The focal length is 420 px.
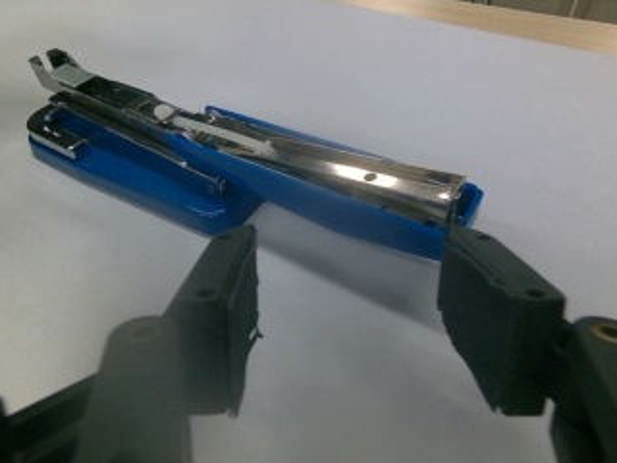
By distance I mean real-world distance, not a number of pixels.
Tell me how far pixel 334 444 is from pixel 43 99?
260mm

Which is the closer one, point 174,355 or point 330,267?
point 174,355

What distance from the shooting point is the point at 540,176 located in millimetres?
176

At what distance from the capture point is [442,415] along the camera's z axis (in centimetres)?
11.5

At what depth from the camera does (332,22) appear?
29.8cm

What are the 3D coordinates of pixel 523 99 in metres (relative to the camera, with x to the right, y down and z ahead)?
(0.112, -0.069, 0.216)

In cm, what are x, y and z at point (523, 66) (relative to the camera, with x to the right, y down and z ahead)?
(12.4, -9.5, 23.8)

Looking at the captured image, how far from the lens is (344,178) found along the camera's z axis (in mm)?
130

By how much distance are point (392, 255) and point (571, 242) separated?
6.6cm

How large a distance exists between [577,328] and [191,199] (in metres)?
0.14

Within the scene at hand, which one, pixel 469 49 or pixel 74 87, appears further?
pixel 469 49

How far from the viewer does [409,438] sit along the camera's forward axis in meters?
0.11

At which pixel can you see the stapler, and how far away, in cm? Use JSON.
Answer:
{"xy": [272, 174], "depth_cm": 14.1}

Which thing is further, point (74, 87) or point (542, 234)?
point (74, 87)

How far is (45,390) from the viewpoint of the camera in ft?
0.42

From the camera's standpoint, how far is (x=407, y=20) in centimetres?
29.2

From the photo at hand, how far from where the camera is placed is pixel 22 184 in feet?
0.65

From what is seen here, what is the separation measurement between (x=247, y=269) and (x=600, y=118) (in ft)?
0.66
